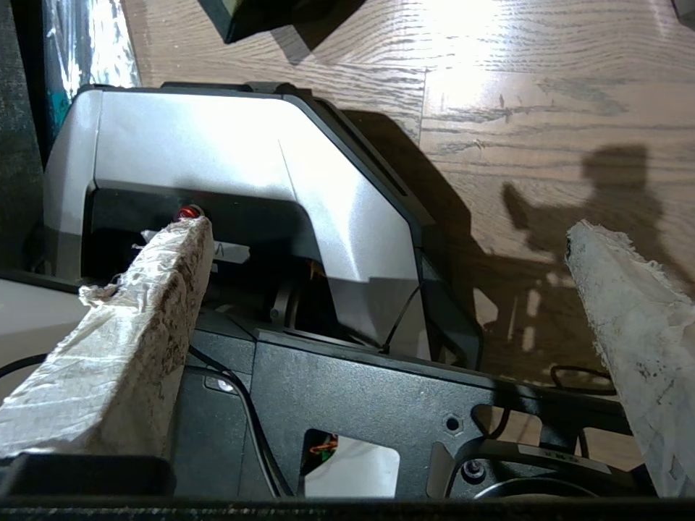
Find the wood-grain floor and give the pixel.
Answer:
(611, 93)

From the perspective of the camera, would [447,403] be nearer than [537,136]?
Yes

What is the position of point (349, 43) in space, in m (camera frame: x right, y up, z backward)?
(0.003, 0.298, -0.637)

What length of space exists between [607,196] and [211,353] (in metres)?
0.519

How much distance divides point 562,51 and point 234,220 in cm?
43.9

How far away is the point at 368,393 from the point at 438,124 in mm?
409

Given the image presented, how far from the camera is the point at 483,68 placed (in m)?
0.593

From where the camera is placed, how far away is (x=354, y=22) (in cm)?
62.5

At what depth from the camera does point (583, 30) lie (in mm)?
542

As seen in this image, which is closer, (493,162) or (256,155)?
(256,155)

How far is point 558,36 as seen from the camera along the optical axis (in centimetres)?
55.3

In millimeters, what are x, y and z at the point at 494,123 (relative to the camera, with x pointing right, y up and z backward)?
(194, 181, -611)

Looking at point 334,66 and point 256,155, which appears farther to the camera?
point 334,66

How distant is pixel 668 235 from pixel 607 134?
154mm

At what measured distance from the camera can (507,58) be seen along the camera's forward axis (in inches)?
22.84

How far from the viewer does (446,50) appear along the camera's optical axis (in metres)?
0.600

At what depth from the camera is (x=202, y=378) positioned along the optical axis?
409 millimetres

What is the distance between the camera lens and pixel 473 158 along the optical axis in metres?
0.635
